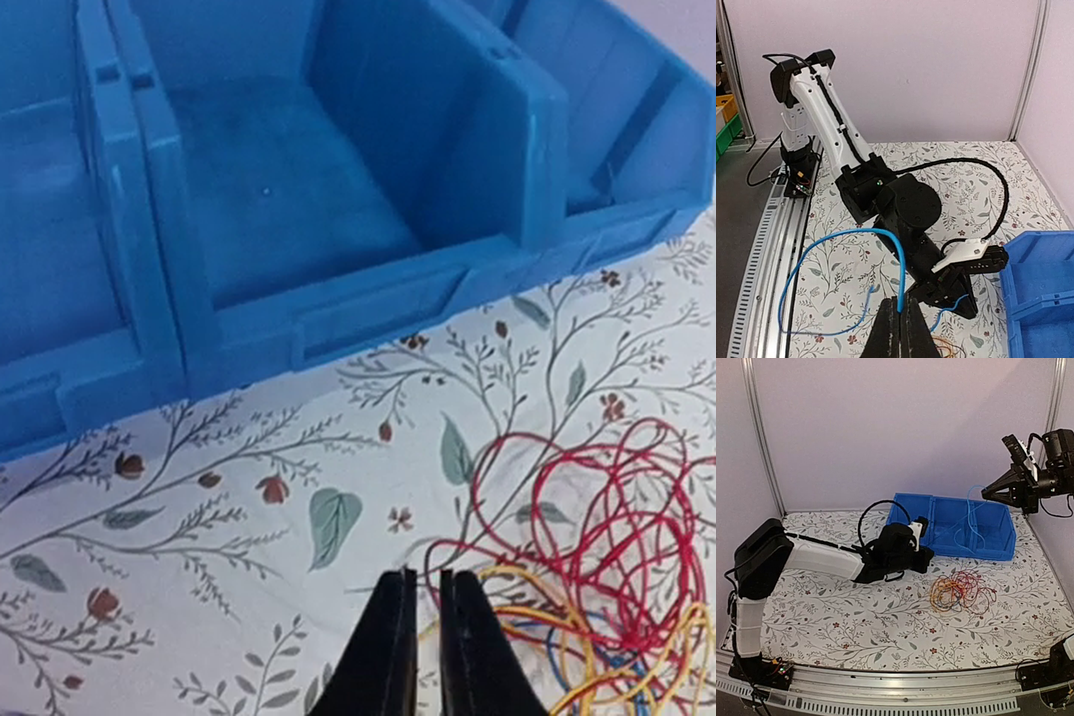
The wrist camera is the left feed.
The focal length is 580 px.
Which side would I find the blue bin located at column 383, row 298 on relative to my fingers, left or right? left
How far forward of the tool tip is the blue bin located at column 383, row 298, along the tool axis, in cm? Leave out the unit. 13.0
